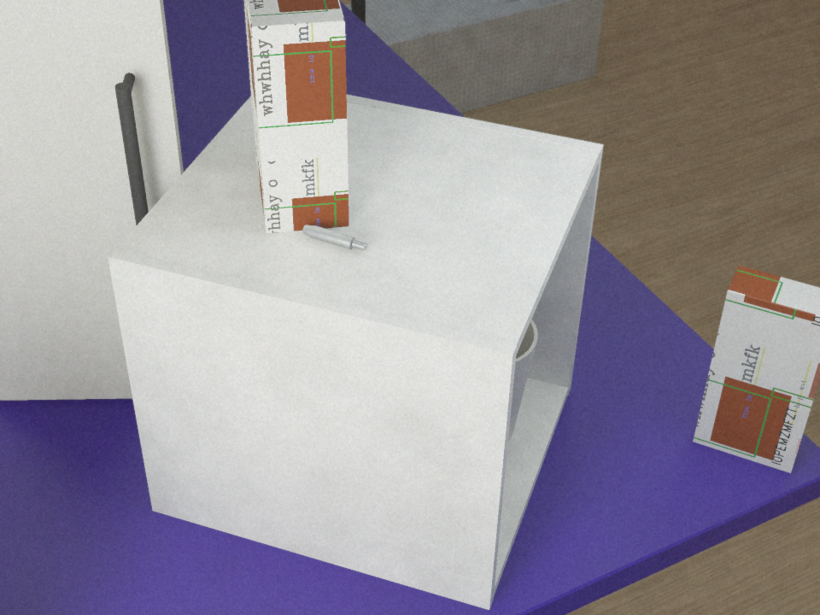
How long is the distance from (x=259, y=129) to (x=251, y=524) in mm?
341

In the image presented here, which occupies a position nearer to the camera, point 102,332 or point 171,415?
point 171,415

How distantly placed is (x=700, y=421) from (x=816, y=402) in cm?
151.4

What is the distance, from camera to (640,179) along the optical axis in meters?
3.102

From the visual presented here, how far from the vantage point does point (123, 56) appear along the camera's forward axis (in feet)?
3.027

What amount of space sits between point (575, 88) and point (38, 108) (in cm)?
263.5

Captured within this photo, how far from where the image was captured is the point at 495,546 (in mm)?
929

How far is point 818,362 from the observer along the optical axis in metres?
1.008

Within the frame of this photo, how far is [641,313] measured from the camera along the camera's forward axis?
4.109ft

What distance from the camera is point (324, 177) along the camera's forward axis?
0.876m

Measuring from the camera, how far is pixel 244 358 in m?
0.892

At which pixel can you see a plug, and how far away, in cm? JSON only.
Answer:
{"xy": [333, 237], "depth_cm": 88.5}

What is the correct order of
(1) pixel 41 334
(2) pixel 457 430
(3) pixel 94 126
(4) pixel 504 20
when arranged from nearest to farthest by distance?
(2) pixel 457 430 < (3) pixel 94 126 < (1) pixel 41 334 < (4) pixel 504 20

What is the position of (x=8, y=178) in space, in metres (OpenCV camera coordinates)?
(-0.316, -0.102, 0.987)

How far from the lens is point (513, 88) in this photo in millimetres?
3362

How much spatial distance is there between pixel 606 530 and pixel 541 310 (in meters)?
0.200

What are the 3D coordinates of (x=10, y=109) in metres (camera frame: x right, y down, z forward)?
(-0.302, -0.149, 0.948)

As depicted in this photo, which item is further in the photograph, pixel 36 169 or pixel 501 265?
pixel 36 169
